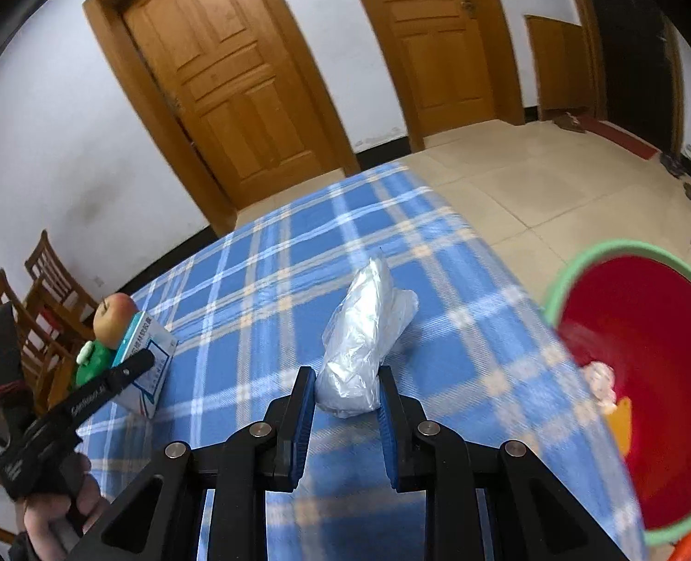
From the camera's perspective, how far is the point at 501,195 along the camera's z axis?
109.6cm

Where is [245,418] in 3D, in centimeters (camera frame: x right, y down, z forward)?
(-6.6, 8.8, 16.2)

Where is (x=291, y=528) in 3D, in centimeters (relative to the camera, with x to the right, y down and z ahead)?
(-2.8, 12.7, 10.4)

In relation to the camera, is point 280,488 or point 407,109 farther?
point 407,109

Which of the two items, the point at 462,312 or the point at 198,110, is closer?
the point at 462,312

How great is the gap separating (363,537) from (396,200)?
27.3cm

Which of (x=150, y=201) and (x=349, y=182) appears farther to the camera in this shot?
(x=150, y=201)

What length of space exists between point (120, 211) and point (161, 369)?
180.4cm

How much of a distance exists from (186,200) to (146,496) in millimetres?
1817

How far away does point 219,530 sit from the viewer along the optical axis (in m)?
0.036

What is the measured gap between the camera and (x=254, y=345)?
0.673ft

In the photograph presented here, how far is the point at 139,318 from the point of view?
20.7 centimetres

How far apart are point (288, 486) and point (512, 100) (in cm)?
231.7

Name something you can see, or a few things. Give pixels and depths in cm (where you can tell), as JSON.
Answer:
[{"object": "yellow scrap", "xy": [621, 424]}, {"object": "crumpled plastic bag", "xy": [365, 341], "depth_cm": 11.2}, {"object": "pale wad", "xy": [597, 382]}]

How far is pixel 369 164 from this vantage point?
165.8cm

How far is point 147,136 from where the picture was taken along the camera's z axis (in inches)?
45.92

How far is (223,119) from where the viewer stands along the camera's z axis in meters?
1.480

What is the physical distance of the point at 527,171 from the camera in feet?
3.825
